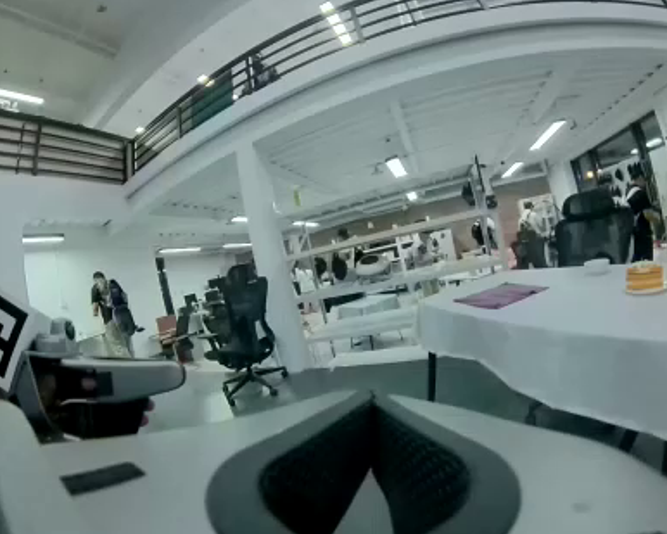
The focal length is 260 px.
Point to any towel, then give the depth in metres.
(x=501, y=296), 0.91 m
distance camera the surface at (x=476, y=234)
approx. 2.54 m
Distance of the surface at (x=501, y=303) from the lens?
approx. 0.83 m
